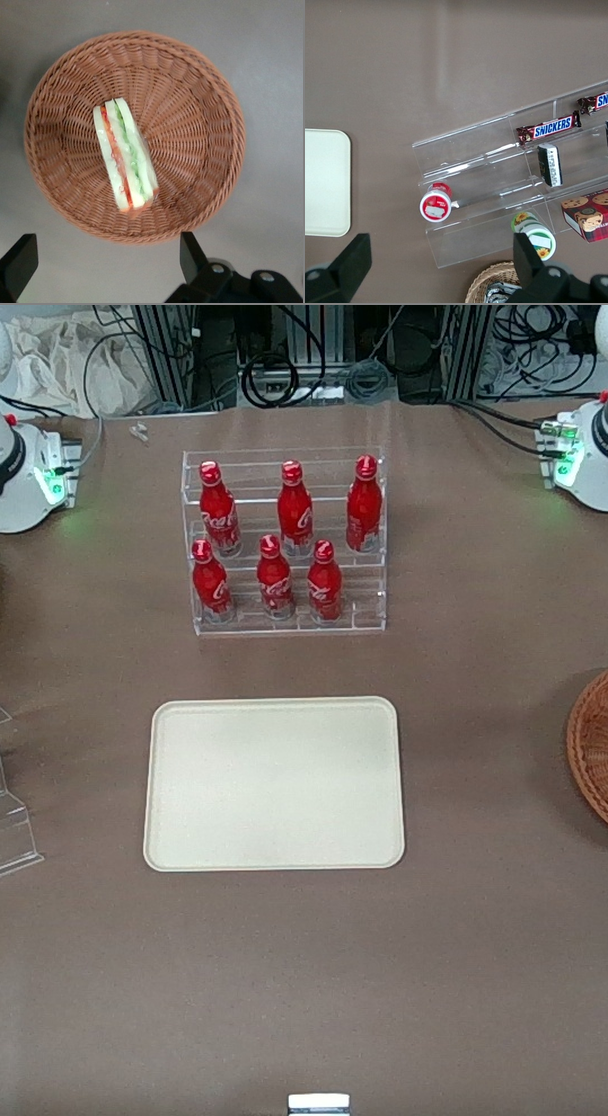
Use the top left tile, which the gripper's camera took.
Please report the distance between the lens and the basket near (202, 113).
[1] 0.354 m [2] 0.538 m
1
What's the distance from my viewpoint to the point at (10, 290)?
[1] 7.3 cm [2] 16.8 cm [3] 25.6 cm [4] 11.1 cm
4
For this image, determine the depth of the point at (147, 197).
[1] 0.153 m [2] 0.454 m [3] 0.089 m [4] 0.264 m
4
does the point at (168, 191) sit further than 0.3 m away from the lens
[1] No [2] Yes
2
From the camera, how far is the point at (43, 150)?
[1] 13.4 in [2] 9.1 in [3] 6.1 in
1
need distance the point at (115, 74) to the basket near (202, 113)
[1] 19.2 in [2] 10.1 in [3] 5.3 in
3
